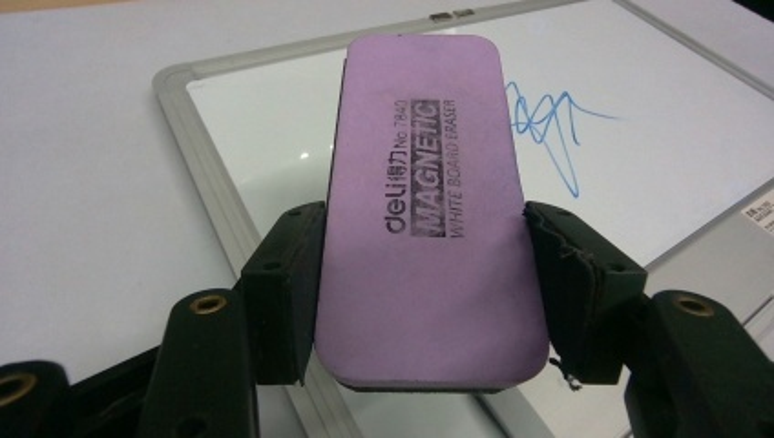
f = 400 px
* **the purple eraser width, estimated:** 5 cm
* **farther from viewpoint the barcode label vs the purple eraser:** the barcode label
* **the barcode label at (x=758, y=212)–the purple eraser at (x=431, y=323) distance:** 26 cm
